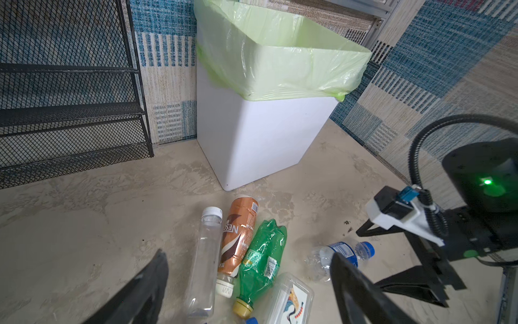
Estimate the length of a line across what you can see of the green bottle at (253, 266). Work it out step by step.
Real span ≈ 6.2 cm
Endpoints: (241, 262), (275, 275)
Span in pixels = √((275 − 241)² + (275 − 262)²) = 36 px
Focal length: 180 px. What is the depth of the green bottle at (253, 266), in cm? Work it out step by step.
Depth = focal length × real span / span in pixels = 180 × 6.2 / 36 = 31.0 cm
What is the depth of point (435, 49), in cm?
55.2
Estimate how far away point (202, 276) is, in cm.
26.8
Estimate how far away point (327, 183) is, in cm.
55.0
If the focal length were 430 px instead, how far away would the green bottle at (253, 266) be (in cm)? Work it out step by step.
Depth = focal length × real span / span in pixels = 430 × 6.2 / 36 = 74.1 cm
